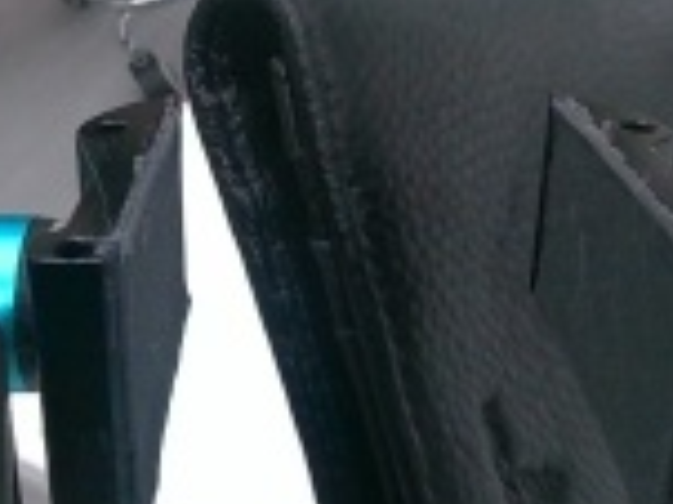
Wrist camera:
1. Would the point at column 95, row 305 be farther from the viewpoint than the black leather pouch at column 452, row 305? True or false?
False.
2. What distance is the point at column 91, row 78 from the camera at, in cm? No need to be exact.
129 centimeters.
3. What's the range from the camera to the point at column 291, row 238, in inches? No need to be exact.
4 inches.
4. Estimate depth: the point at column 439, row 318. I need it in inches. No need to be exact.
5 inches.
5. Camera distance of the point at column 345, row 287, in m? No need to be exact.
0.12 meters.
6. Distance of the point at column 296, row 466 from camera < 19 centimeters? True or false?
False.
